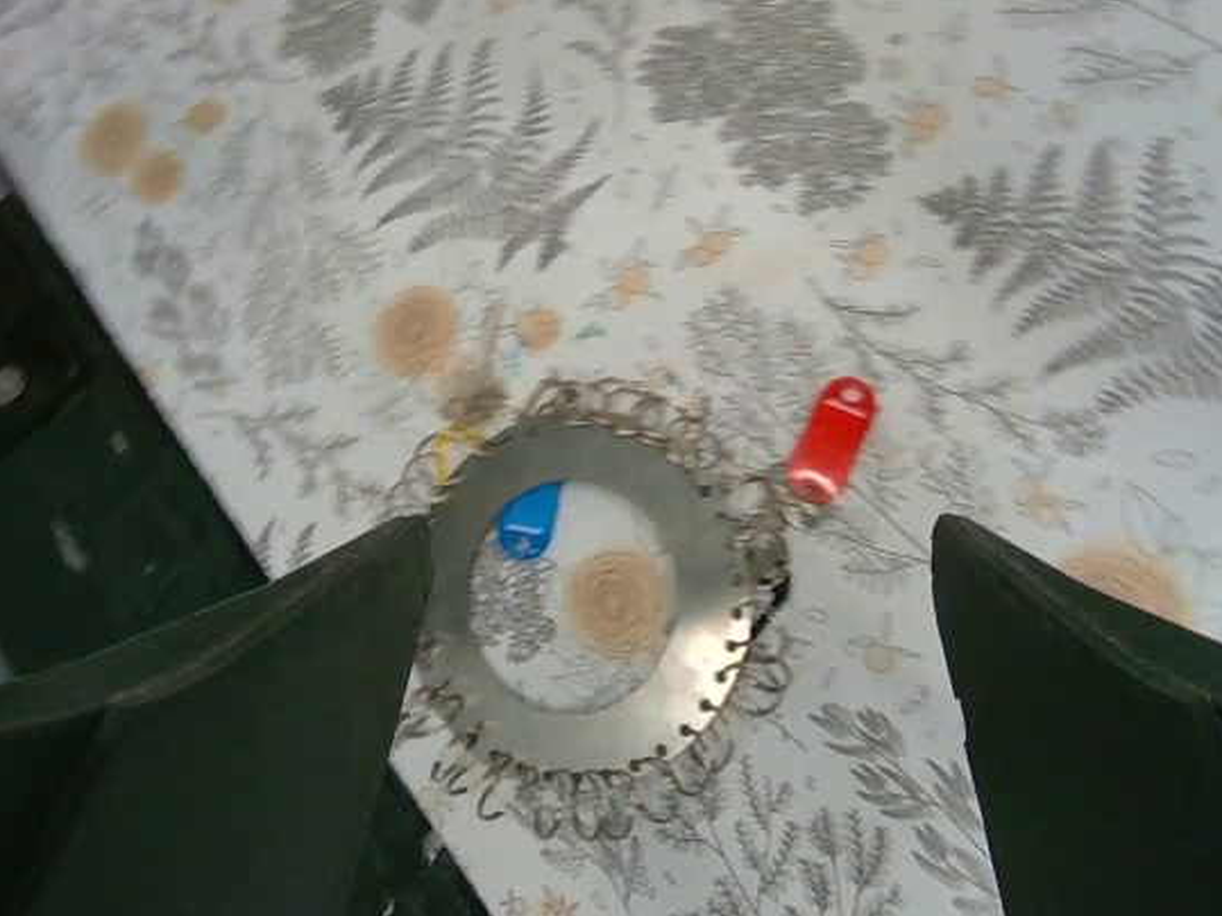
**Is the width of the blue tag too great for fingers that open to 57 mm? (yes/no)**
No

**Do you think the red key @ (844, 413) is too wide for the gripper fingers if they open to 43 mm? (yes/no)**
No

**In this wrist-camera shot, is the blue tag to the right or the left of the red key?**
Left

